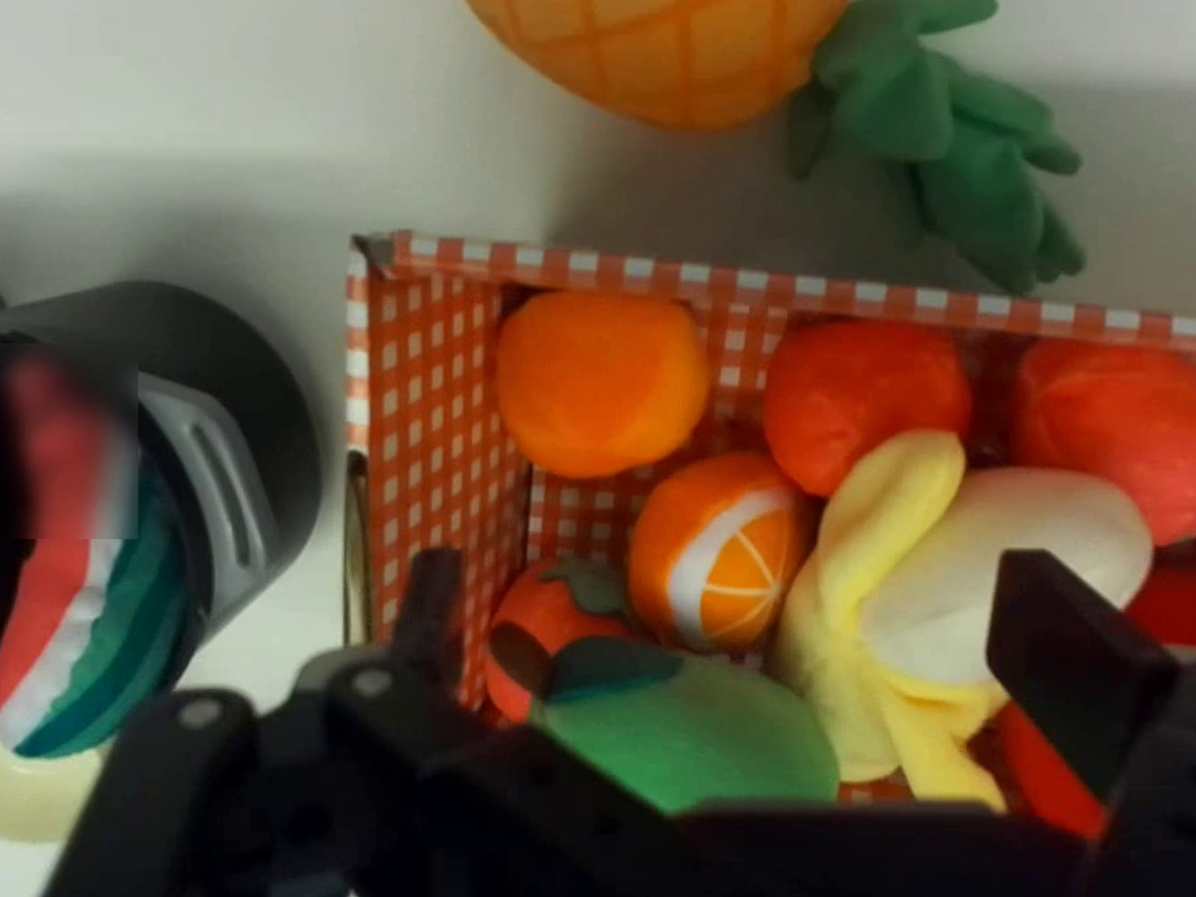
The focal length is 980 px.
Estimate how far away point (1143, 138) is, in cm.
24.6
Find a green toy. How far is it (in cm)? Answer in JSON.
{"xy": [681, 723], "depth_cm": 22.4}
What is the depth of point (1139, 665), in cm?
12.4
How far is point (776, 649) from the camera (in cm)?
25.7
